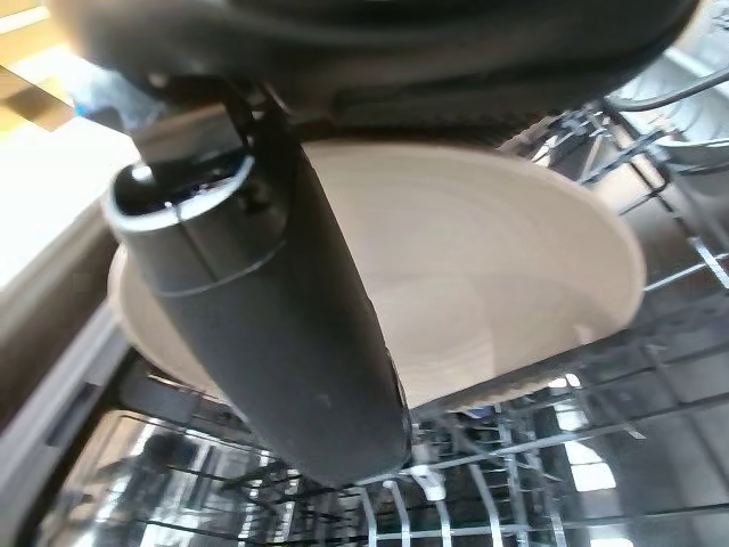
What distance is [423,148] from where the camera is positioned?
0.092 meters

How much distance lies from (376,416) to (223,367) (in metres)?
0.038

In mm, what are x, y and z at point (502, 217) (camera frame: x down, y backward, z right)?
(-23, -114, 46)

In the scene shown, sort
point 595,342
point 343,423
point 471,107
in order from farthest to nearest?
point 595,342 > point 343,423 > point 471,107

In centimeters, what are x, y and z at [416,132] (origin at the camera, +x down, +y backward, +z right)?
(-3.9, -8.8, 1.3)

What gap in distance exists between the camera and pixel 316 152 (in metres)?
0.090

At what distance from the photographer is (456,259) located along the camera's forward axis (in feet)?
0.456

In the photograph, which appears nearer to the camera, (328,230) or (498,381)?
(328,230)

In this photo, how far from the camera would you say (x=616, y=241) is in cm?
11.6

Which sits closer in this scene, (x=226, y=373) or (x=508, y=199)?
(x=226, y=373)

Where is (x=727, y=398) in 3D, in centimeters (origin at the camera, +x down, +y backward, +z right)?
(6.0, -18.1, 19.4)

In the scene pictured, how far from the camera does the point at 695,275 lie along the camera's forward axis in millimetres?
196

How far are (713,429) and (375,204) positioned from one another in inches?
9.12

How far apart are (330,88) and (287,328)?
40 mm

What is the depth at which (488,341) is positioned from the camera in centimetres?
18.3

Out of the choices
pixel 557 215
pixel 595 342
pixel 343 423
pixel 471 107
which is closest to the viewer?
pixel 471 107

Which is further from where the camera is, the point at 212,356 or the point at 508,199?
the point at 508,199

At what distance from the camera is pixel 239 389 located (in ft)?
0.234

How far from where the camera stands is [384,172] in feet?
0.333

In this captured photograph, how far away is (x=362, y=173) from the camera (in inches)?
4.04

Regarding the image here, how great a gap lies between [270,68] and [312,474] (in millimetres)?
98

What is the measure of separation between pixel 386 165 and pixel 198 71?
0.060m
